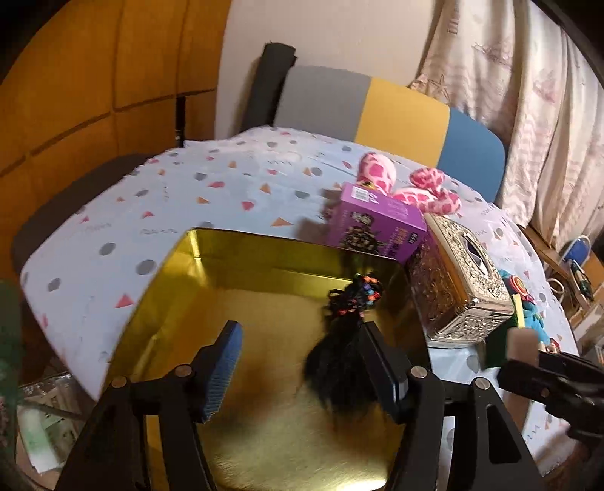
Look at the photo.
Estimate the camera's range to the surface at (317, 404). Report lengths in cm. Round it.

I'd say 19 cm.

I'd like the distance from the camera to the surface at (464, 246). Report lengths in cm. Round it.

The camera is 25 cm from the surface at (464, 246).

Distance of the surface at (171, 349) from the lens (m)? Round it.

Maybe 0.20 m.

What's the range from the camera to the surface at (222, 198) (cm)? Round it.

The surface at (222, 198) sits about 41 cm away.

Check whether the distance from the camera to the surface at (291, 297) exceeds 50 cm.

No.

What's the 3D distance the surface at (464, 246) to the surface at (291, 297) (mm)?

About 235 mm apart.

